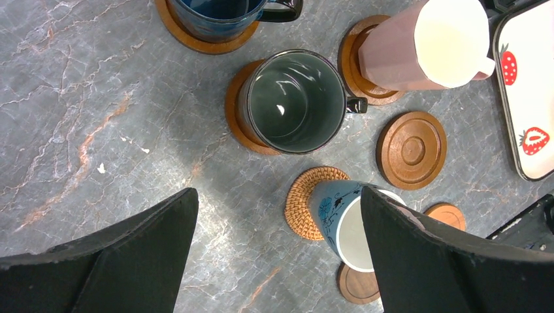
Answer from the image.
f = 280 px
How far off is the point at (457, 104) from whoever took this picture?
40.7 centimeters
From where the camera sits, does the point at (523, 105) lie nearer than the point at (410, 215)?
no
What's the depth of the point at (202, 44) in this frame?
29.2 centimeters
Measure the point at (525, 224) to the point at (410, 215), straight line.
54.6 centimeters
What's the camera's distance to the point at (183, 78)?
30.3 centimeters
